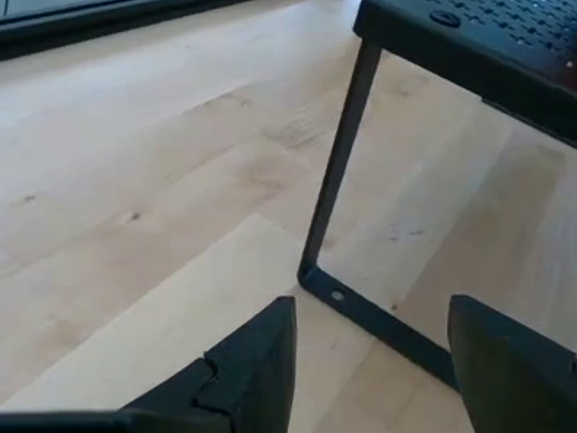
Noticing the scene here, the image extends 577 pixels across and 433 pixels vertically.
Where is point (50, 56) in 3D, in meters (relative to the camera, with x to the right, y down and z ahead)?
(-0.165, -0.111, 0.345)

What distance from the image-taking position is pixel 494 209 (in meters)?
0.309

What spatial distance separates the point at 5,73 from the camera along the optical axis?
0.317 metres

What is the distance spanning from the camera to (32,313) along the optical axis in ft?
0.642

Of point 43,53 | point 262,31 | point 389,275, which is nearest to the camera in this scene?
point 389,275

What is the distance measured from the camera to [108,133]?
0.956 feet

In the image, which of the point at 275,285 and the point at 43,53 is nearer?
the point at 275,285

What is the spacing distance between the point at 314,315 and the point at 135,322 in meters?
0.078

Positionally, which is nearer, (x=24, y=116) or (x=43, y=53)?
(x=24, y=116)

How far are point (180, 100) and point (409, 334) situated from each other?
22.3cm

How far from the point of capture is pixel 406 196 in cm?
30.2

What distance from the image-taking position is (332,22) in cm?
51.2

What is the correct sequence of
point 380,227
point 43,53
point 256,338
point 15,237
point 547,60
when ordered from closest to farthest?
point 256,338
point 547,60
point 15,237
point 380,227
point 43,53

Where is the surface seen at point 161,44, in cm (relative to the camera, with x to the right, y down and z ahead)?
(-10.1, -13.7, 39.1)

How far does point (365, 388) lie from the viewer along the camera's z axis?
0.196 meters

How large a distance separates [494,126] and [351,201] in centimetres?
19.9

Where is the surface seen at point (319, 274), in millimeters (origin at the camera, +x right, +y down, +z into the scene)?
(16, 29, 234)

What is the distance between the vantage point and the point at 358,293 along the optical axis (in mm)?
230

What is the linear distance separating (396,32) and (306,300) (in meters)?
0.130

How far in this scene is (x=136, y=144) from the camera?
29.0 centimetres

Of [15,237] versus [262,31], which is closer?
[15,237]

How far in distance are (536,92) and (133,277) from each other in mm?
177

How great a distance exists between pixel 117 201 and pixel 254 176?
7.9 centimetres
